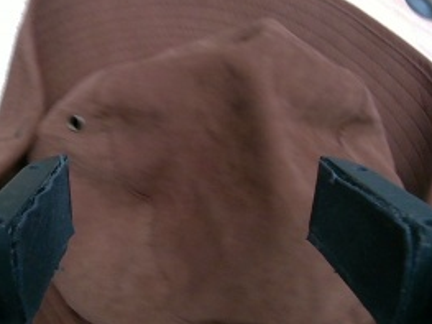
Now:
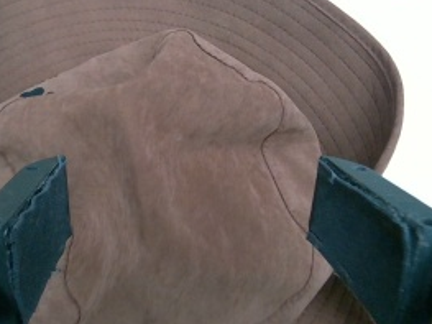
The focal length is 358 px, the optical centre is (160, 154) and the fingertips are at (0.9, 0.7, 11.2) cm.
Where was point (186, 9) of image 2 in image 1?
[241, 21]
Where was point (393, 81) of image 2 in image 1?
out of view
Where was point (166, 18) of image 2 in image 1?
[223, 29]
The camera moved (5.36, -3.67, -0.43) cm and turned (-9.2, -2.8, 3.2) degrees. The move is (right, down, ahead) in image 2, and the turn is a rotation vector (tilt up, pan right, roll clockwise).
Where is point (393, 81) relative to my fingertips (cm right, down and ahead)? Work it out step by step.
Match in image 1: out of view, so can't triangulate
Depth ≈ 20.9 cm
Right of the camera = (x − centre x) × depth / focal length = (393 − 160) × 20.9 / 358 = 13.6 cm
Down from the camera = (y − centre y) × depth / focal length = (81 − 154) × 20.9 / 358 = -4.3 cm
From the fingertips = (right, down, depth) − fingertips = (13.6, -4.3, 20.9) − (0.9, 0.7, 11.2) = (12.7, -5.0, 9.7) cm
If I closed now, would that point be between the fingertips? no
